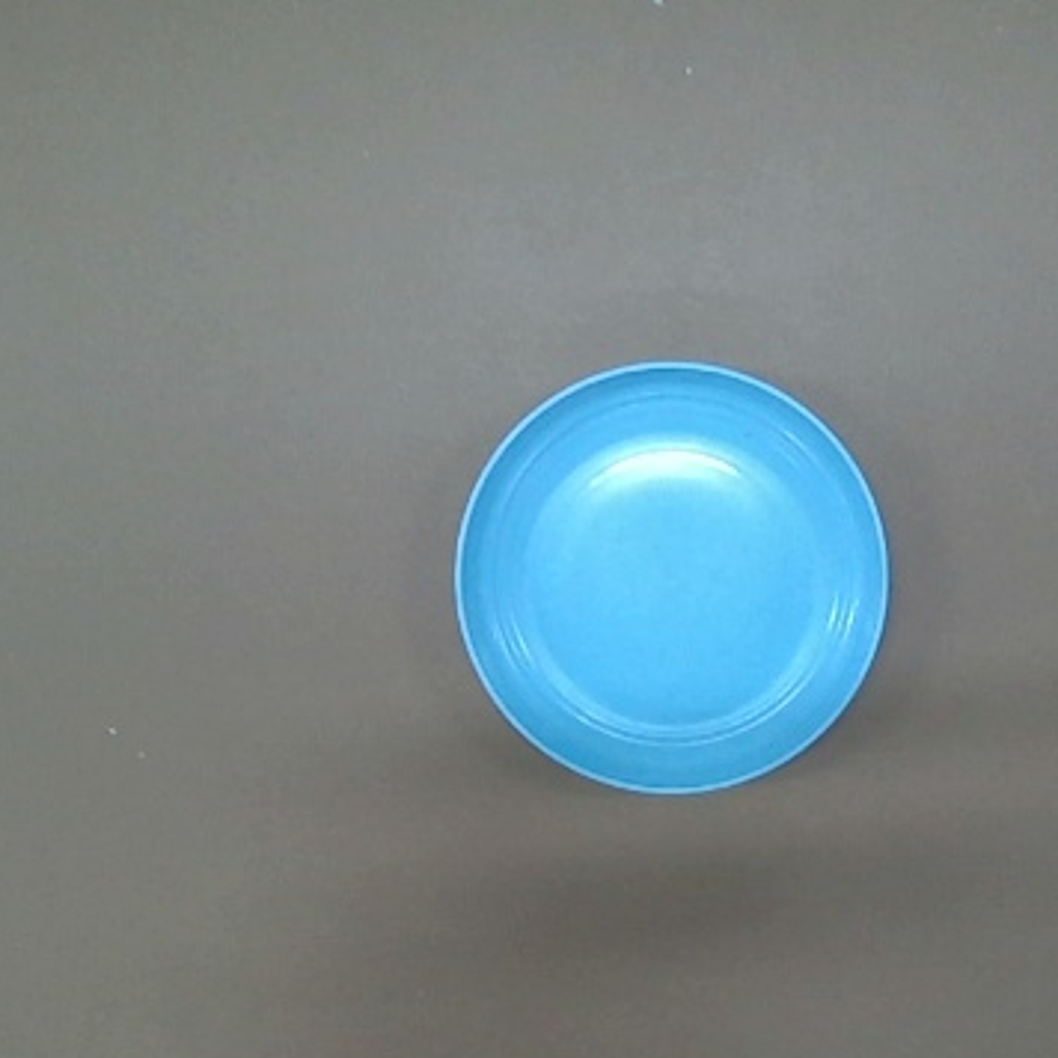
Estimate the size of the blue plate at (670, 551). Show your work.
True size: about 19.7 cm
Edge pixels: (456, 578), (887, 578)
Size in pixels = 887 - 456 = 431 px
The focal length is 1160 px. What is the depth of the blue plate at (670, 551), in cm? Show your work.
Depth = focal length * true size / size in pixels = 1160 * 19.7 / 431 = 53.0 cm
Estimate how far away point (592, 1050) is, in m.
0.594
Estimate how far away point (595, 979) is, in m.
0.587
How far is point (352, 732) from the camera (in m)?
0.567
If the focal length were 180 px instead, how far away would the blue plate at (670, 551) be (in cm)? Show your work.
Depth = focal length * true size / size in pixels = 180 * 19.7 / 431 = 8.2 cm
